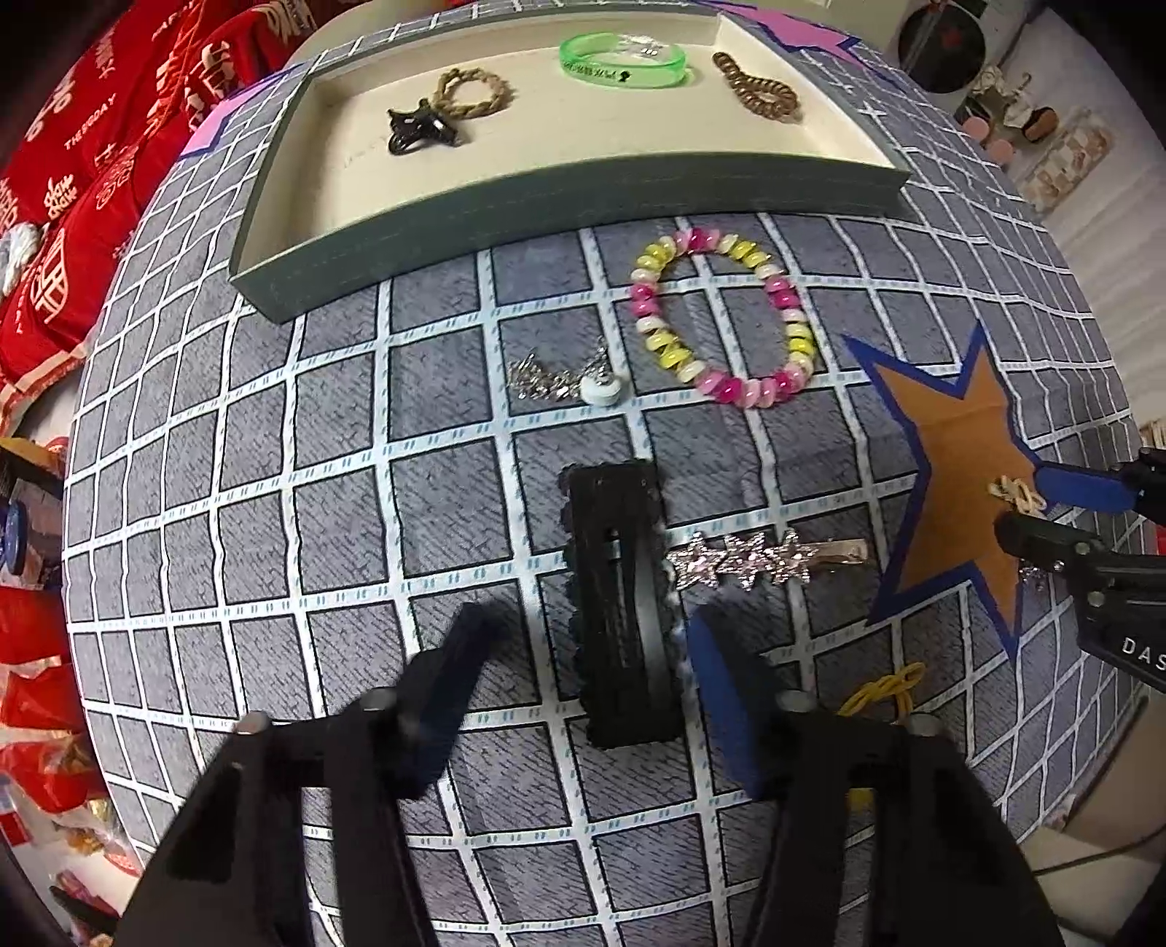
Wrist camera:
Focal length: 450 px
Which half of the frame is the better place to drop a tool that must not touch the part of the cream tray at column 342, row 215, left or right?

Right.

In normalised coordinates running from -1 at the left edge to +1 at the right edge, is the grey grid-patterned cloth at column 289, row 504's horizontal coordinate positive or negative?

Negative.

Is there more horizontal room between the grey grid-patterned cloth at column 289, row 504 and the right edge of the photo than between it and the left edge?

Yes.

